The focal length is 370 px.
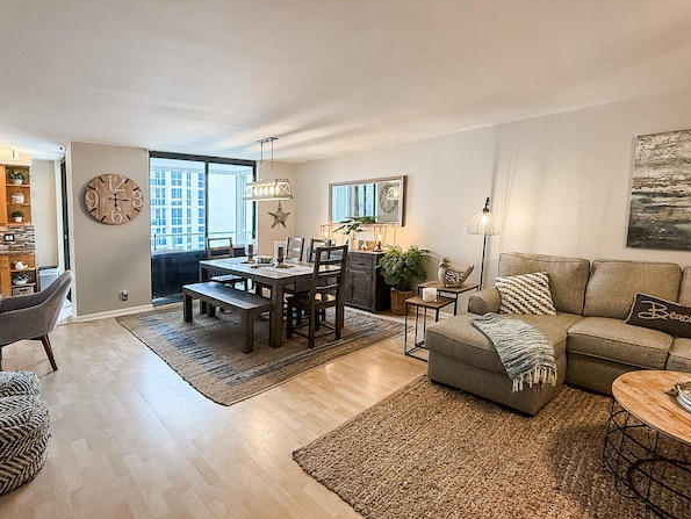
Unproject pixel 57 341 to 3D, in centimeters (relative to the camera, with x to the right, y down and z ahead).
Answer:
(-300, 86, 396)

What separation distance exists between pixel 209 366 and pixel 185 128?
2522 millimetres

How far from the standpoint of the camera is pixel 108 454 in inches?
84.5

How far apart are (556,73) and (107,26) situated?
2742 mm

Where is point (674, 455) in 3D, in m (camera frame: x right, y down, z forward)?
(1.89, 1.13, 2.10)

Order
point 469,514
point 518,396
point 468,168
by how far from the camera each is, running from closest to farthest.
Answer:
1. point 469,514
2. point 518,396
3. point 468,168

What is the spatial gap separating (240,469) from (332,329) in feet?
7.74

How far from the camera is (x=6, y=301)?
3279 mm

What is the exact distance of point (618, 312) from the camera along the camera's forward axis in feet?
10.2

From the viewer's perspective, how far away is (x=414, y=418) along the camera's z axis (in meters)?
2.49

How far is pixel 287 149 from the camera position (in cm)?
540

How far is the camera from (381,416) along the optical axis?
2518 millimetres

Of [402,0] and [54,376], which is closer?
[402,0]

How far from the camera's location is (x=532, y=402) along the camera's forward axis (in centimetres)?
245

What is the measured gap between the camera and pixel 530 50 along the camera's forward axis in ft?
7.18

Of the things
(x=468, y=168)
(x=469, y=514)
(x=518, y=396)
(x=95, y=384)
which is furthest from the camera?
(x=468, y=168)

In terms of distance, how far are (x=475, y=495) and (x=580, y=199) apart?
2.95m

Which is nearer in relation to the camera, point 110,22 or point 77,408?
point 110,22

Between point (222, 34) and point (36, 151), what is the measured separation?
18.0 ft

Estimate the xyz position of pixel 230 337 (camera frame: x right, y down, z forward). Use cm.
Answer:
(-124, 84, 406)

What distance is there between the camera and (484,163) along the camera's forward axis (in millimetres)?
4249

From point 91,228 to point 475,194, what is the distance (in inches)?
189

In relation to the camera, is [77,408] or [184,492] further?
[77,408]
